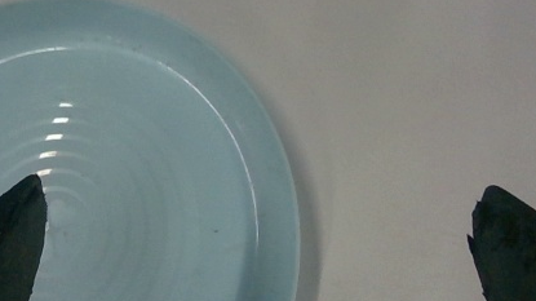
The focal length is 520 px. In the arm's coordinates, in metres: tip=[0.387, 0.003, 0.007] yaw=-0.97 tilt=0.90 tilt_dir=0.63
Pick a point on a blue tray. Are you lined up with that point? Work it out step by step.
Blue tray: pixel (69, 198)
Spot straight below the gripper: (244, 235)
Error right in the image ≈ -0.068 m
Error up in the image ≈ 0.013 m
Image right, in the arm's axes = (cos(yaw), sin(yaw)) = (cos(-0.97), sin(-0.97)) = (0.565, -0.825)
Image up, in the arm's axes = (-sin(yaw), cos(yaw)) = (0.825, 0.565)
Move = error right × image right + error up × image up = -0.068 × (0.565, -0.825) + 0.013 × (0.825, 0.565) = (-0.028, 0.063) m
Goal = tip + move = (0.387, 0.003) + (-0.028, 0.063) = (0.359, 0.066) m
Length of the move = √((-0.028)² + 0.063²) = 0.069 m
Lined up (within 0.02 m)? 0.069 ≥ 0.02, so no
